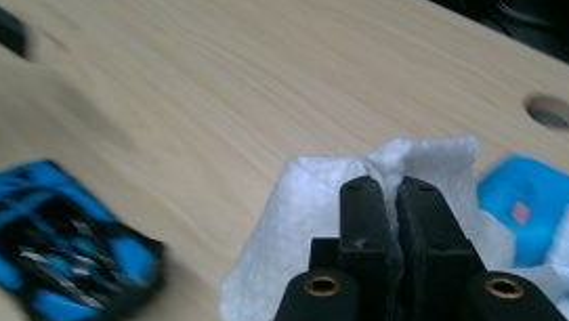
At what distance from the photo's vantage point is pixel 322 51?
42.3cm

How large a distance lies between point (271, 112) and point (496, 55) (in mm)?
227

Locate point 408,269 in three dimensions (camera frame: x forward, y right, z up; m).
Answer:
(0.077, 0.022, -0.019)

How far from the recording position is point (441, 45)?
43.1 centimetres

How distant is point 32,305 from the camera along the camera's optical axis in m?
0.221

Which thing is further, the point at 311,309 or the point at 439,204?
the point at 439,204

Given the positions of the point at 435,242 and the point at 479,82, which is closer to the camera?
the point at 435,242

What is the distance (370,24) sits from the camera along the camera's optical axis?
45.8 centimetres

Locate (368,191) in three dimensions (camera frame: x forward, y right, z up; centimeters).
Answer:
(9.1, 1.7, -0.6)

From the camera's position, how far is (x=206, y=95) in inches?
14.87

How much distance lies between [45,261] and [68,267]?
13 millimetres

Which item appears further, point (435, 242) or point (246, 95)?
point (246, 95)

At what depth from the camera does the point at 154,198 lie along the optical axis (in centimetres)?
30.4

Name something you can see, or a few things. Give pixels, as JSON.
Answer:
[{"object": "wet wipe", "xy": [315, 210]}]

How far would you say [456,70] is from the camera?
401 mm

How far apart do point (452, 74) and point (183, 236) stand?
26.9 cm

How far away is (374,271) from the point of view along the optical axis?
2.76 inches

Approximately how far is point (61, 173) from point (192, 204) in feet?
0.255
